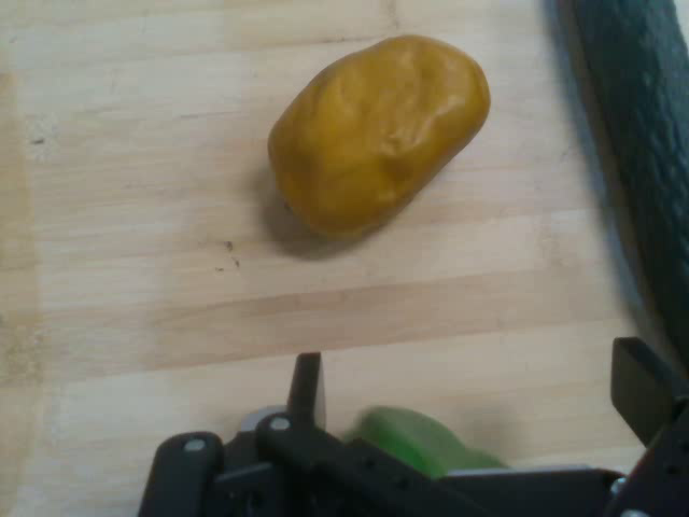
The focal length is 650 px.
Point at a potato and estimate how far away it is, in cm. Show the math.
Pixel: (378, 129)
Opposite edges: (291, 211), (454, 47)
Size in pixels = sqrt((454 - 291)^2 + (211 - 47)^2) = 231 px
Real size: about 8.7 cm
Distance from the camera = focal length * real size / size in pixels = 650 * 8.7 / 231 = 24.5 cm
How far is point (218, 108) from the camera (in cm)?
29.0
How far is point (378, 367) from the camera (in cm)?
25.5
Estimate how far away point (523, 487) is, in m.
0.108
